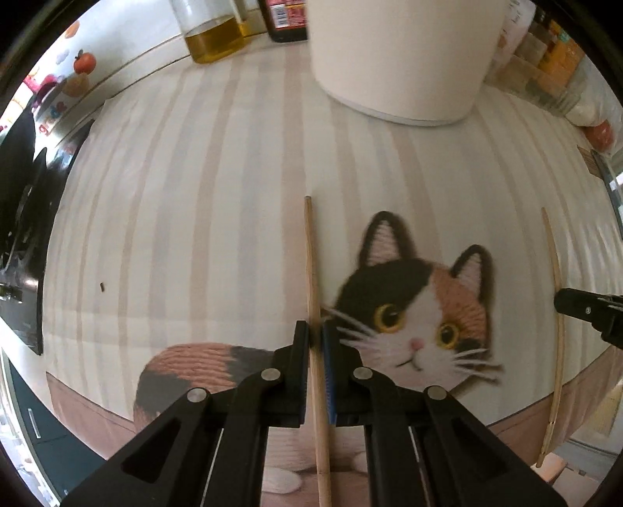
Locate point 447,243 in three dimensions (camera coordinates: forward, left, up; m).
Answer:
(0.157, -0.099, 0.018)

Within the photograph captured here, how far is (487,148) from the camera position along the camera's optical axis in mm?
179

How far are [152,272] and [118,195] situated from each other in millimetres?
109

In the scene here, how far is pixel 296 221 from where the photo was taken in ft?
0.54

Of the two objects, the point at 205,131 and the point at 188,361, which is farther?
the point at 205,131

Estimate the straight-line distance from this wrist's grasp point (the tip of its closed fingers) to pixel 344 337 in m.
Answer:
0.02

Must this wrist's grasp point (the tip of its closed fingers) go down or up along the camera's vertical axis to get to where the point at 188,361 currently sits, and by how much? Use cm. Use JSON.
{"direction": "down", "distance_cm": 3.3}

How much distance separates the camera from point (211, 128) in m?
0.19

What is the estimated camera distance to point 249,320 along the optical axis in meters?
0.15

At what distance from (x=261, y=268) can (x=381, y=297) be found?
8.3 centimetres

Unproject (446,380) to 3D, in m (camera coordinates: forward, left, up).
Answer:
(0.135, -0.093, -0.079)

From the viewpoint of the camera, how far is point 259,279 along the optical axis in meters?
0.16

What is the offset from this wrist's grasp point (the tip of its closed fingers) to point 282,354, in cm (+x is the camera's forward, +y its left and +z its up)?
(-3.4, 1.3, -0.2)

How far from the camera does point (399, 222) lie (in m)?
0.16

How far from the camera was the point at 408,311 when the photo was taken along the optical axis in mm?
147

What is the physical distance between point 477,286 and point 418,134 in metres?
0.14

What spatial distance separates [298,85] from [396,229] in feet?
0.58

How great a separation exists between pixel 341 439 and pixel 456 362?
0.313ft

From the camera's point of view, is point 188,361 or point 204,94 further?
point 204,94

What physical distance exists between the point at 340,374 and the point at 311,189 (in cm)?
13.2

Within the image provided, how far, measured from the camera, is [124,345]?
151 mm

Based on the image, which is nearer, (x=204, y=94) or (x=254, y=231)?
(x=254, y=231)

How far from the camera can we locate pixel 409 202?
167 millimetres

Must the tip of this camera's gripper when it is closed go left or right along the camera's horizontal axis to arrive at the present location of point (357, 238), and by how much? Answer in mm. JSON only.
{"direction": "right", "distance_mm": 30}

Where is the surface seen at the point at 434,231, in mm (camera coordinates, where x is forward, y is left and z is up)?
(160, -89, 27)
